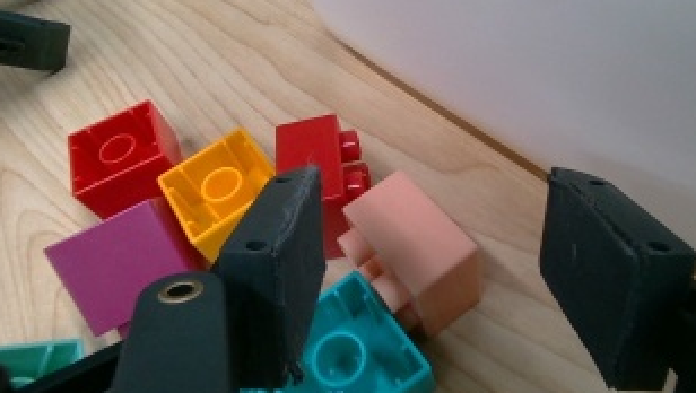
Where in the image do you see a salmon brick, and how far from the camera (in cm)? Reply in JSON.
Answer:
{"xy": [421, 247], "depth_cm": 11.6}

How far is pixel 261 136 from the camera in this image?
7.66 inches

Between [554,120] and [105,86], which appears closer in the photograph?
[554,120]

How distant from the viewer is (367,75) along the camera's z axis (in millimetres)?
201

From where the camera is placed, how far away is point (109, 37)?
10.32 inches

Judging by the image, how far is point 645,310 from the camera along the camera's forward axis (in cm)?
6.9

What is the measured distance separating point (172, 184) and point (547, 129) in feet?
0.374

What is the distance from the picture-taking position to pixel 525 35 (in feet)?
0.360

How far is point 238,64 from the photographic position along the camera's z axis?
0.737ft

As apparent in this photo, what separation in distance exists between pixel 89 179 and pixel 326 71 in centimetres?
9.7

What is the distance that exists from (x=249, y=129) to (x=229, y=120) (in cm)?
1.2

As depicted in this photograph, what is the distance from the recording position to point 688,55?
0.080 meters

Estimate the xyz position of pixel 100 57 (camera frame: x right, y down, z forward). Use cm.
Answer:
(-12.1, -6.9, 25.3)

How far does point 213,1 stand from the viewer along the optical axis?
26.0 centimetres

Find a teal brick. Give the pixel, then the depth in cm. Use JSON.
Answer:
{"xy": [353, 362], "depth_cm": 12.2}

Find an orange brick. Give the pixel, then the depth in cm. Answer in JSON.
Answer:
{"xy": [218, 184], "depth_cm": 15.9}

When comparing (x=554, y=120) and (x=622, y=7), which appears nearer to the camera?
(x=622, y=7)

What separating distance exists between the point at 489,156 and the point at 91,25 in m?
0.228

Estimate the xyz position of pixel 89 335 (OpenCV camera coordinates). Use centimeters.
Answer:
(-8.0, 4.4, 16.2)

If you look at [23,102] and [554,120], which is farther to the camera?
[23,102]
